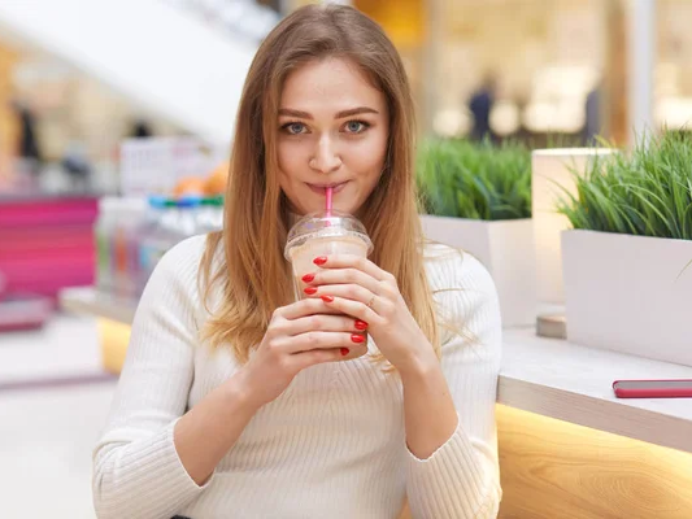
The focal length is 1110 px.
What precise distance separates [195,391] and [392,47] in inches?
26.9

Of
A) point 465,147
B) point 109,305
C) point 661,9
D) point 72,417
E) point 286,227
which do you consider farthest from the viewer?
point 661,9

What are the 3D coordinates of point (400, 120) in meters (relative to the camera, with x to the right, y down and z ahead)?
(0.09, -0.24, 1.91)

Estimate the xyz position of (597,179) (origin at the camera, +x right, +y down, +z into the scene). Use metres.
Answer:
(0.47, -0.15, 2.09)

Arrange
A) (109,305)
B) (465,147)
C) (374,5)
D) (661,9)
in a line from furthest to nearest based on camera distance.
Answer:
1. (374,5)
2. (661,9)
3. (109,305)
4. (465,147)

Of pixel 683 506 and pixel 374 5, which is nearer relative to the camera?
pixel 683 506

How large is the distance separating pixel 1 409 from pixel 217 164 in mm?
2173

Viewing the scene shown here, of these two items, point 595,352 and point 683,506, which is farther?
point 595,352

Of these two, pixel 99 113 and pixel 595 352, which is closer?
pixel 595 352

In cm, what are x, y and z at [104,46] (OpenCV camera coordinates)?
(-174, -154, 799)

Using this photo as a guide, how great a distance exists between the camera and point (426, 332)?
1.86m

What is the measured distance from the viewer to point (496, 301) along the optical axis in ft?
6.54

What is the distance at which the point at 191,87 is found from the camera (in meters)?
8.48

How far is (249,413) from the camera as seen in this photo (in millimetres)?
1724

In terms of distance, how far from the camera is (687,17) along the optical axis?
8083 mm

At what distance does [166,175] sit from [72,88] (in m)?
9.48

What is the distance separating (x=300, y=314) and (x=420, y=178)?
113 cm

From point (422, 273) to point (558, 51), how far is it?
8441mm

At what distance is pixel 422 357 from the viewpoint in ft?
5.53

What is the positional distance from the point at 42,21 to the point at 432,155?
5.59 metres

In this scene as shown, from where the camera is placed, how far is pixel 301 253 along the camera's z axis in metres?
1.61

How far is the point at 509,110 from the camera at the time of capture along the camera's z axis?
1074cm

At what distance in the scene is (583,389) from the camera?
5.79 feet
